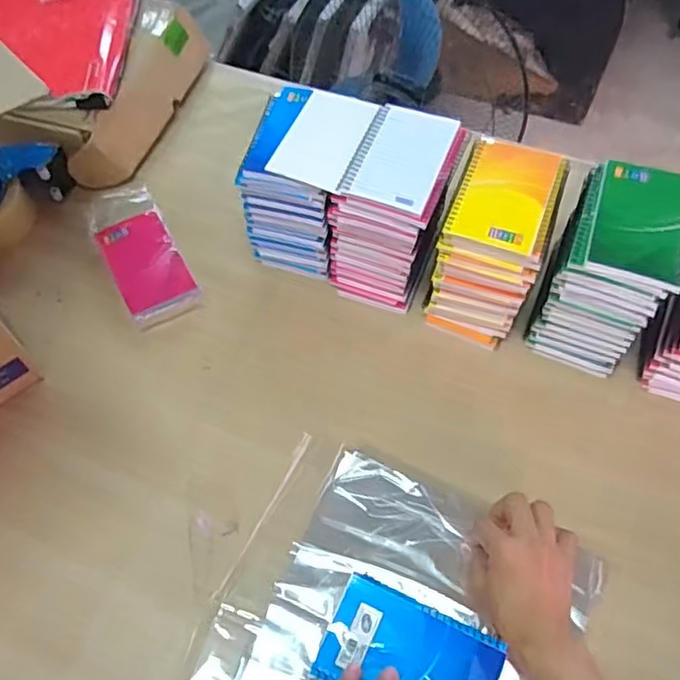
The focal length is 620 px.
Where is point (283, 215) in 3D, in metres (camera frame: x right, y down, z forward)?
(-0.064, -0.140, 0.707)

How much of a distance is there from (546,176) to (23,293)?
0.621 metres

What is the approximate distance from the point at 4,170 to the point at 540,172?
2.111 feet

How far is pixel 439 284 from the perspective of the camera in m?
0.674

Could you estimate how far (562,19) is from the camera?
2.252 meters

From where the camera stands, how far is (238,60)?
230.7cm

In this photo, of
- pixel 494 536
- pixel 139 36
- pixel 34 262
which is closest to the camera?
pixel 494 536

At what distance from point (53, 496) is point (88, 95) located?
520 millimetres

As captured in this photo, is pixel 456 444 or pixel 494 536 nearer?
pixel 494 536

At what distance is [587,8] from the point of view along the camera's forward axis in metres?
2.210

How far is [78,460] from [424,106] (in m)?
0.902

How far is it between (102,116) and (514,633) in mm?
779

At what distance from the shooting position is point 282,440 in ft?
2.090

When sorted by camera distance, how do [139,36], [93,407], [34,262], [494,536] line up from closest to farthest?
1. [494,536]
2. [93,407]
3. [34,262]
4. [139,36]

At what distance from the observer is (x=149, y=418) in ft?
2.151

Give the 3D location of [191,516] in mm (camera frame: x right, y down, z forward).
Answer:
(-148, 176, 605)

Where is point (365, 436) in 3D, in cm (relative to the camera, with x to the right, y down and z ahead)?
(2.7, 10.3, 65.5)

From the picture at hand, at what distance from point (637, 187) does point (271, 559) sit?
1.679 feet

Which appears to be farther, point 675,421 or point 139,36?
point 139,36

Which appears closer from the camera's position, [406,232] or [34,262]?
[406,232]

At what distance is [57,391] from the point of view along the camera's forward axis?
0.676 meters

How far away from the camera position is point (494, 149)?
2.177 feet

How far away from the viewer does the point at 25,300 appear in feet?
2.478
